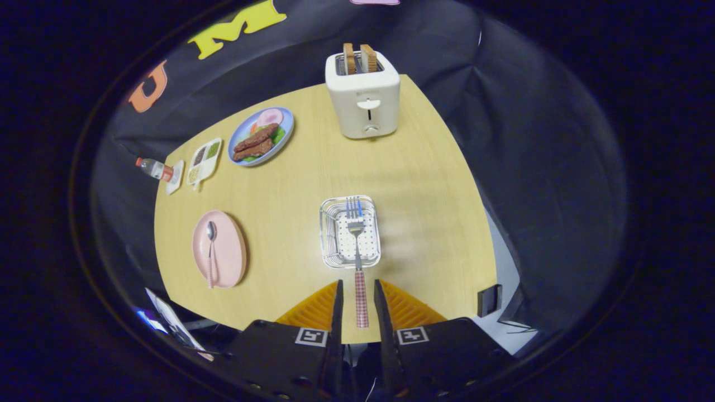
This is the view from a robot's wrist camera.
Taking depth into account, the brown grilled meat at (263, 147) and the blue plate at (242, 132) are 15.8 cm apart.
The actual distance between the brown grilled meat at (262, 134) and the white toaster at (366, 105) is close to 26.6 cm.
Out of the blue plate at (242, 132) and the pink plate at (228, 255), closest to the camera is the pink plate.
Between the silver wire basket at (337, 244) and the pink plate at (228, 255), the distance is 27.4 cm.
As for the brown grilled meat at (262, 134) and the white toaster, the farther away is the brown grilled meat.
